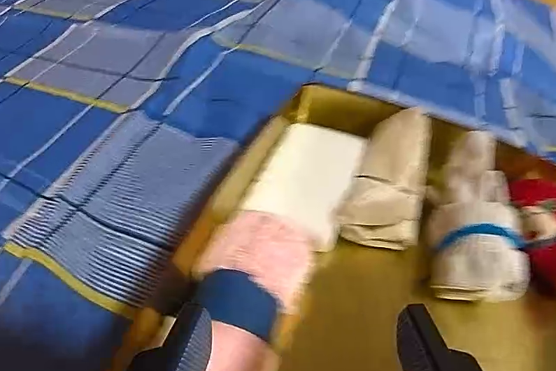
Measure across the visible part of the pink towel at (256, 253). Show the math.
Real size ≈ 5.2 cm
Endpoints: (211, 237), (309, 273)
Apparent size = sqrt((309 - 211)^2 + (273 - 237)^2) = 104 px
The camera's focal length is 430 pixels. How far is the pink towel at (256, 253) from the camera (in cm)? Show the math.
Depth = focal length * real size / apparent size = 430 * 5.2 / 104 = 21.5 cm
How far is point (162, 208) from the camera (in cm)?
26.3
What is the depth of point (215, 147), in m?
0.31
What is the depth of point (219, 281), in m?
0.19
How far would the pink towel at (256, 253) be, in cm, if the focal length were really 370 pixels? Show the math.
Depth = focal length * real size / apparent size = 370 * 5.2 / 104 = 18.5 cm
